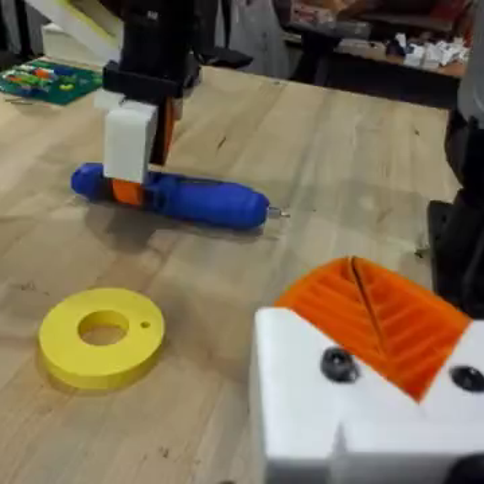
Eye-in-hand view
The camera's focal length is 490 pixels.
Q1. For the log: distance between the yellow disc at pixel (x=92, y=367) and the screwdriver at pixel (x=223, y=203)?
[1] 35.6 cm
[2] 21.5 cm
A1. 2

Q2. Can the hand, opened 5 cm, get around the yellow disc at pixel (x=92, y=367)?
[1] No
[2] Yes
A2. 1

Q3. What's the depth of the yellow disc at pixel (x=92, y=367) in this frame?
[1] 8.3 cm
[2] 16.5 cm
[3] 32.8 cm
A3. 3

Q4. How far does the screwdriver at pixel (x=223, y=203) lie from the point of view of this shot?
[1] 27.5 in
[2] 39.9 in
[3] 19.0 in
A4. 3

